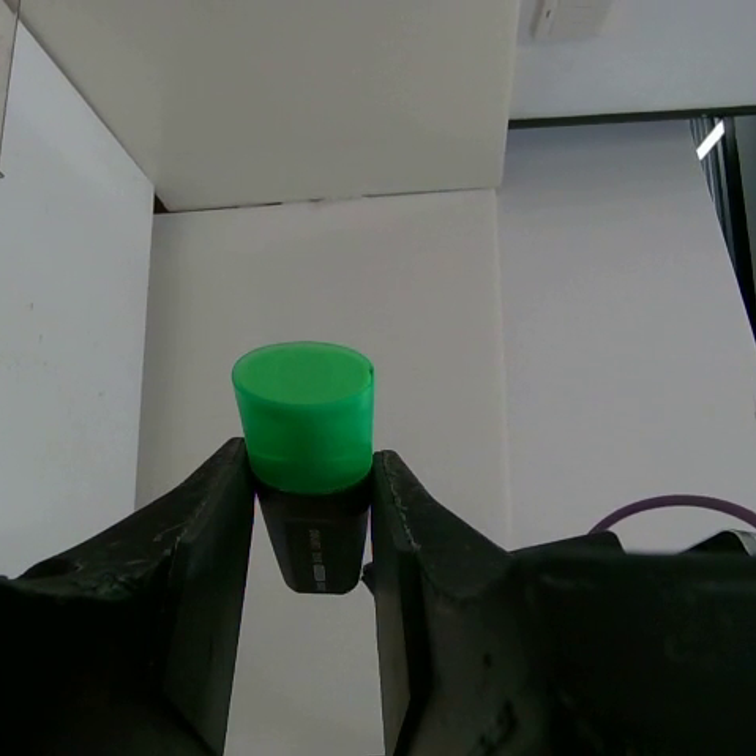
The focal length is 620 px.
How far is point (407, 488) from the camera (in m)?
0.11
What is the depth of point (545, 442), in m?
0.89
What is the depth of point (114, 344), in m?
0.86
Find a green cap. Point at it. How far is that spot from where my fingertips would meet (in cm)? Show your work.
Where the fingertips would meet: pixel (310, 453), depth ≈ 14.9 cm
Green cap: pixel (306, 393), depth ≈ 11.0 cm
Ahead = object depth − fingertip depth = 11.0 − 14.9 = -3.9 cm
Right of the fingertips ≈ 0.1 cm
Down from the fingertips ≈ -1.5 cm
Total distance = √(ahead² + right² + down²) = √((-3.9)² + 0.1² + (-1.5)²) = 4.2 cm
